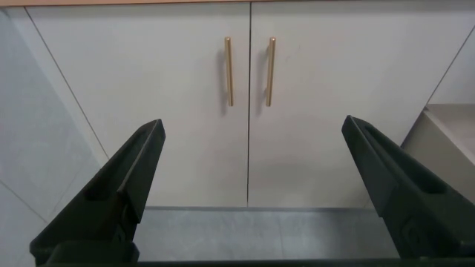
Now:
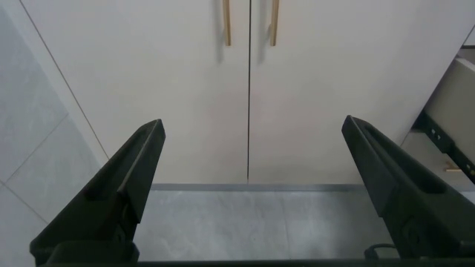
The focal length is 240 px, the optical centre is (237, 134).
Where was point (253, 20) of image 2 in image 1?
[252, 85]
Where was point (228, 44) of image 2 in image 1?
[230, 103]
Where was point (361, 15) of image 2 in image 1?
[342, 81]
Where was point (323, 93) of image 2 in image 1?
[312, 137]
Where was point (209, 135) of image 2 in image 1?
[213, 169]
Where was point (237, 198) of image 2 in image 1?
[238, 217]
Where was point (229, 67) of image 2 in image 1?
[231, 118]
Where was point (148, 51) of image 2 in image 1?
[162, 107]
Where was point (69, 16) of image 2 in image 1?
[97, 82]
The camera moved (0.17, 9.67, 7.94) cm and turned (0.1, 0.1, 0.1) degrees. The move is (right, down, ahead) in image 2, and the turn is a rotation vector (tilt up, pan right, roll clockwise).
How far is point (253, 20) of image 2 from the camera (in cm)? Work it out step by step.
Same point in image 1: (252, 85)
Lens distortion: small
Corrected for the turn = (252, 85) rotated by (-0.1, -0.1, -0.1) degrees = (251, 85)
Shift in y = 85 - 20 = 65 px
Pixels from centre = 85 - 134 = -49 px
Depth = (focal length · move down - pixels from centre · move ahead) / shift = (240 · 9.67 - (-49) · 7.94) / 65 = (2320.8 - (-389.06)) / 65 = 2709.86 / 65 = 41.7 cm
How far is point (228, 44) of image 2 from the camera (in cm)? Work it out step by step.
Same point in image 1: (230, 103)
Lens distortion: small
Corrected for the turn = (230, 103) rotated by (-0.1, -0.1, -0.1) degrees = (230, 103)
Shift in y = 103 - 44 = 59 px
Pixels from centre = 103 - 134 = -31 px
Depth = (focal length · move down - pixels from centre · move ahead) / shift = (240 · 9.67 - (-31) · 7.94) / 59 = (2320.8 - (-246.14)) / 59 = 2566.94 / 59 = 43.5 cm
